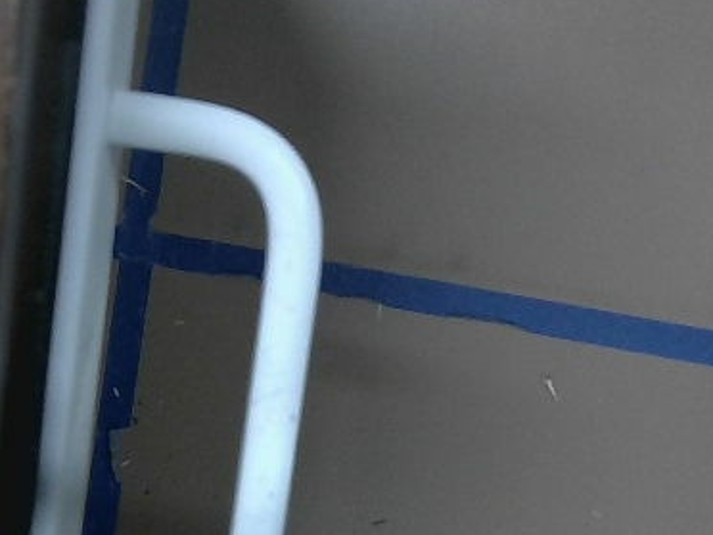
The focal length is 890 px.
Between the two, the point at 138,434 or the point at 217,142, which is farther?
the point at 138,434

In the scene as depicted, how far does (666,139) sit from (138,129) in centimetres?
16.2

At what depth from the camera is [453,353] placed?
0.253 m

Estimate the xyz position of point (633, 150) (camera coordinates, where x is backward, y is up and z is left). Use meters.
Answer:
(-0.245, 0.032, -0.075)

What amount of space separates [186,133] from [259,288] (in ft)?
0.420

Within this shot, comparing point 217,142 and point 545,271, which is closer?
point 217,142

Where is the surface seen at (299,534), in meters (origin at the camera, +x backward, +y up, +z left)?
(-0.260, -0.079, 0.017)

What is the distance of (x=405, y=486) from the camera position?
257 millimetres

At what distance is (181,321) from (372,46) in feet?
0.312

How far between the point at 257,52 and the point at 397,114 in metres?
0.043

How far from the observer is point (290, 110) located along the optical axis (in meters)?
0.249

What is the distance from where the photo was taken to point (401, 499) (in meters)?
0.258

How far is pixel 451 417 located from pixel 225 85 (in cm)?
11.4

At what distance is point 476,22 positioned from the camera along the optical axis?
0.801ft

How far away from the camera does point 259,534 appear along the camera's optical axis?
0.430 ft

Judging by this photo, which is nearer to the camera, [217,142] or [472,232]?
[217,142]

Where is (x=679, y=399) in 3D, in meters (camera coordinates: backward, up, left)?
(-0.251, -0.037, -0.090)

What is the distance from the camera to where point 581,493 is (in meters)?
0.255

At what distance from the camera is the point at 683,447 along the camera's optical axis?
25.2 centimetres

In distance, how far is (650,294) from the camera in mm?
249

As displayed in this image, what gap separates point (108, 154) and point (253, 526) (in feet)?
0.203
